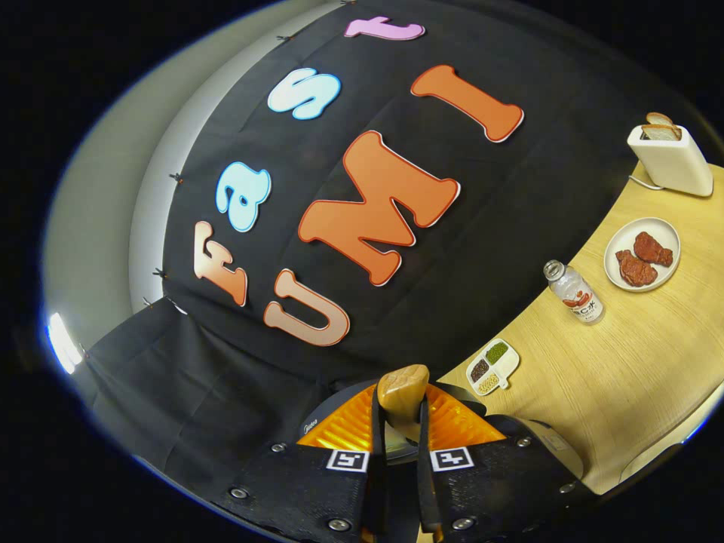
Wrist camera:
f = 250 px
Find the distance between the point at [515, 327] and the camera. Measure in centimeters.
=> 57.4
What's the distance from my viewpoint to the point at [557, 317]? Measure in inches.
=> 17.0
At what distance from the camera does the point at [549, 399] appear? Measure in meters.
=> 0.301
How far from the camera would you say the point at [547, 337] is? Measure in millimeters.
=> 427
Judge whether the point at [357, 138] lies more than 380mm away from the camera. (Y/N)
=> Y
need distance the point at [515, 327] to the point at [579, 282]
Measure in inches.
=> 12.8
